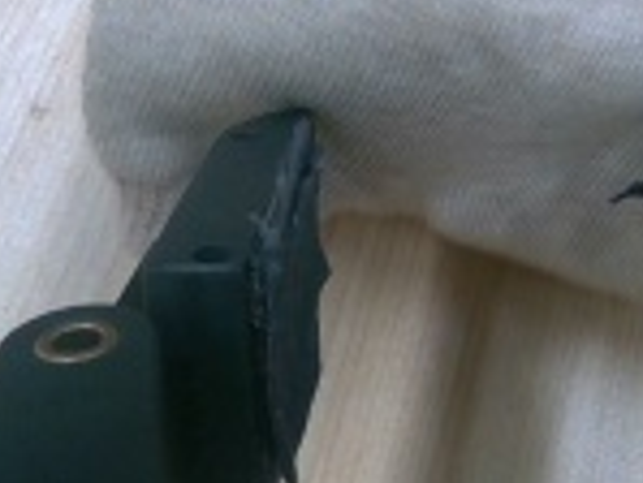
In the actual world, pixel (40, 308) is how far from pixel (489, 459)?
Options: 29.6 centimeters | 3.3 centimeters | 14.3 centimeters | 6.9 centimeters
6.9 centimeters
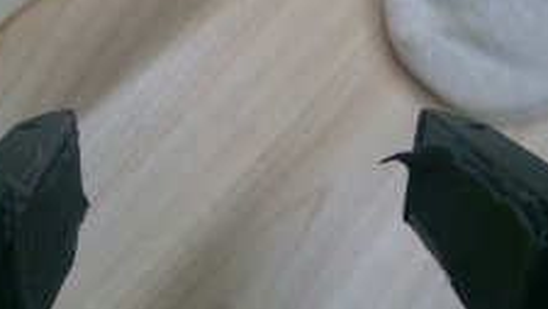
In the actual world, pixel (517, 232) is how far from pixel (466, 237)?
1.3 centimeters.
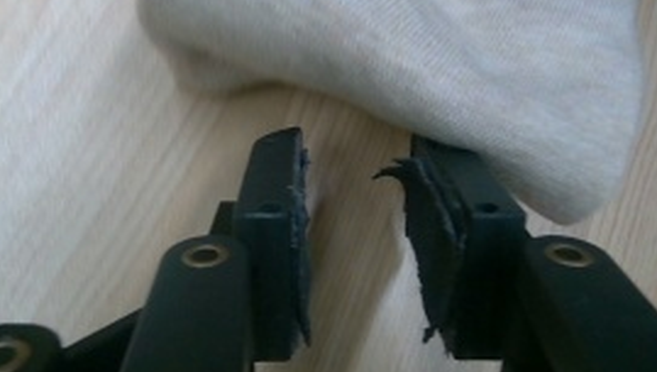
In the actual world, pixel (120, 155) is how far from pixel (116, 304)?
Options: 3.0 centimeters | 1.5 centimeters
3.0 centimeters
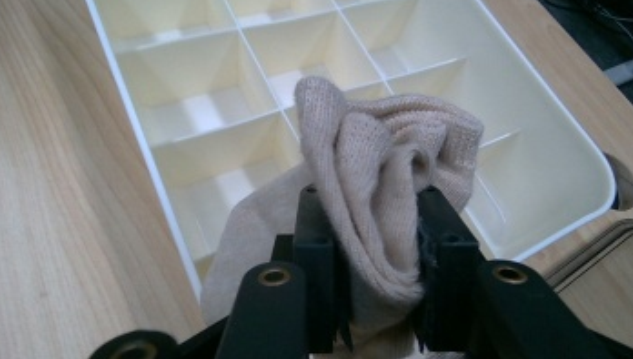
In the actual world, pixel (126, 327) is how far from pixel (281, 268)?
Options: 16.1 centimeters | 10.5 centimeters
16.1 centimeters
